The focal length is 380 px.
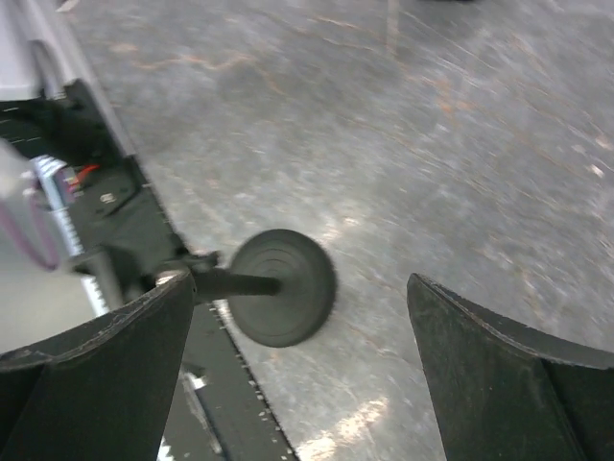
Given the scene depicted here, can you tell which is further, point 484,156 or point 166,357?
point 484,156

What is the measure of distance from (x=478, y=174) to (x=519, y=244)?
7.0cm

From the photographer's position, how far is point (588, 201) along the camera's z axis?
30.3 cm

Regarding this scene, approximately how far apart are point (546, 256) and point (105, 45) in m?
0.57

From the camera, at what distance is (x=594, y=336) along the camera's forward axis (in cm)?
28.6

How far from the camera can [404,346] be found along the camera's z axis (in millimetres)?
325

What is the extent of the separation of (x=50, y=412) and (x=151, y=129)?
43.8 centimetres

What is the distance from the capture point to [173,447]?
36.8 centimetres

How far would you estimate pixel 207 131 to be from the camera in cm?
42.6

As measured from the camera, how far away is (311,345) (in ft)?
1.15

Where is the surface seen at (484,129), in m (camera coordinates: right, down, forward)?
(0.163, -0.092, 0.337)

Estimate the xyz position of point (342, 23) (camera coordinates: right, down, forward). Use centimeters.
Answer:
(3.9, -22.2, 39.9)

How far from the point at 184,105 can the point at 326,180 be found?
20.3cm

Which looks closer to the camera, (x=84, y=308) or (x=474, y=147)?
(x=474, y=147)

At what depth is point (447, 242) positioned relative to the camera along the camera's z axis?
330 mm

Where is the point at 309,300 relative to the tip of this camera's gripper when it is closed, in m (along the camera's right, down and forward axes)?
(0.006, 0.042, 0.193)

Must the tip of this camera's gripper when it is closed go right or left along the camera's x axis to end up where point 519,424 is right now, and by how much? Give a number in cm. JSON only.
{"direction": "right", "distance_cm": 4.4}

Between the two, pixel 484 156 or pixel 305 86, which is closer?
pixel 484 156

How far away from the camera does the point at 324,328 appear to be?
348mm

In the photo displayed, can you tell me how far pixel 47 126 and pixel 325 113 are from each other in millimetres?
276

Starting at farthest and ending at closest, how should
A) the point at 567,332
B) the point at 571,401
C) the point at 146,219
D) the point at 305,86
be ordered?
the point at 146,219 → the point at 305,86 → the point at 567,332 → the point at 571,401

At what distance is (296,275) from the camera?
34.9cm

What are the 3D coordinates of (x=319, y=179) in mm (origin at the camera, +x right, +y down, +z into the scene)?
(15, -52, 375)

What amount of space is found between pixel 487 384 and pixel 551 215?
282mm

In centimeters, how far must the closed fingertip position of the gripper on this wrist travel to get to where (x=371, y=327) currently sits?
20.8

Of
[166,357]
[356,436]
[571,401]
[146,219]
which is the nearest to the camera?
[571,401]

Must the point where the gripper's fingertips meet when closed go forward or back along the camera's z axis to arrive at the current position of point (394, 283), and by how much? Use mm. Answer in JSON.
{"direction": "forward", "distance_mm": 188}
